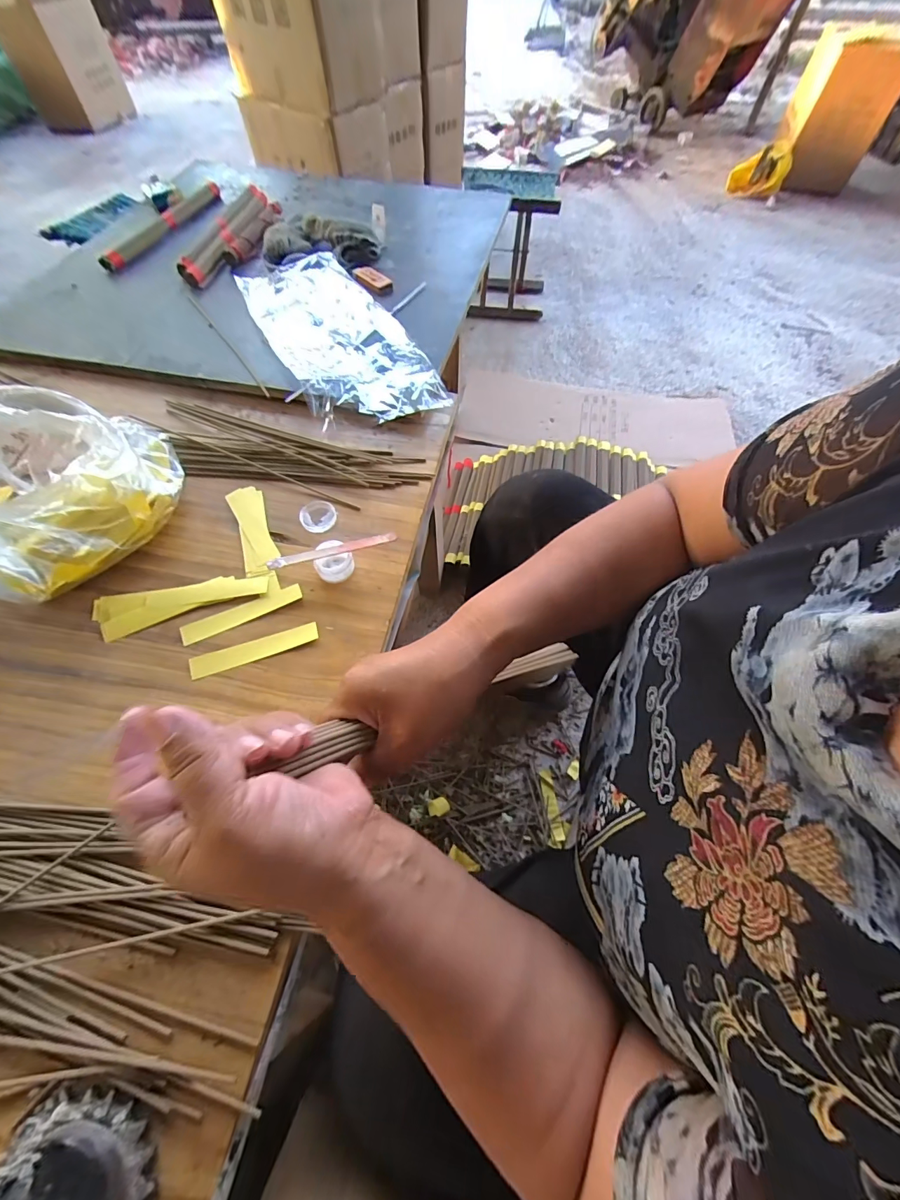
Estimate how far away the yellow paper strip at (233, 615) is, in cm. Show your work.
Opposite edges: (181, 638), (301, 591)
Physical span ≈ 12.3 cm
Span in pixels = √((301 - 181)² + (638 - 591)²) = 129 px
Focal length ≈ 420 px
Depth = focal length · physical span / span in pixels = 420 · 12.3 / 129 = 40.0 cm
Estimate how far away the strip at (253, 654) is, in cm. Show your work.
Opposite edges: (189, 670), (318, 631)
Physical span ≈ 12.3 cm
Span in pixels = √((318 - 189)² + (670 - 631)²) = 135 px
Depth = focal length · physical span / span in pixels = 420 · 12.3 / 135 = 38.3 cm
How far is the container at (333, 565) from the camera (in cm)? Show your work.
Opposite edges: (333, 539), (333, 584)
Physical span ≈ 4.4 cm
Span in pixels = 584 - 539 = 45 px
Depth = focal length · physical span / span in pixels = 420 · 4.4 / 45 = 41.1 cm
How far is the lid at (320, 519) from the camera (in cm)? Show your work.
Opposite edges: (298, 517), (337, 517)
Physical span ≈ 4.2 cm
Span in pixels = 337 - 298 = 39 px
Depth = focal length · physical span / span in pixels = 420 · 4.2 / 39 = 45.2 cm
